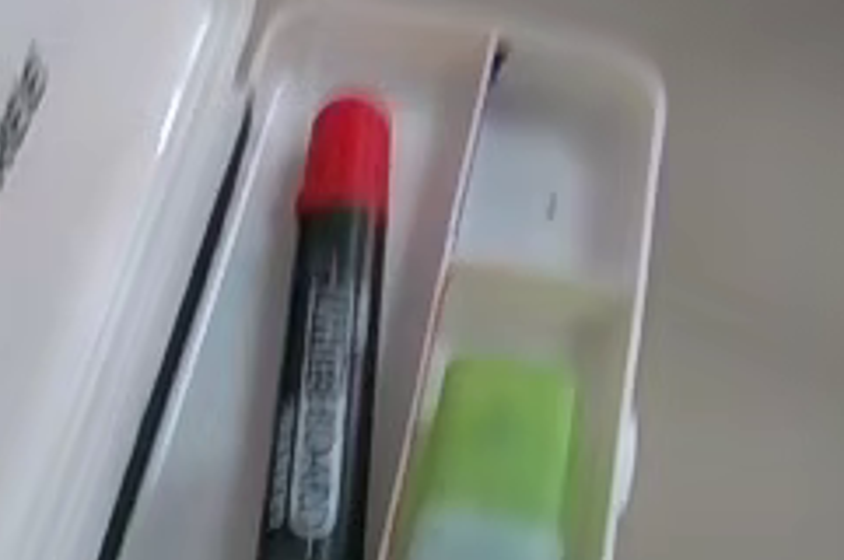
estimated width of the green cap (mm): 23
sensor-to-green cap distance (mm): 232
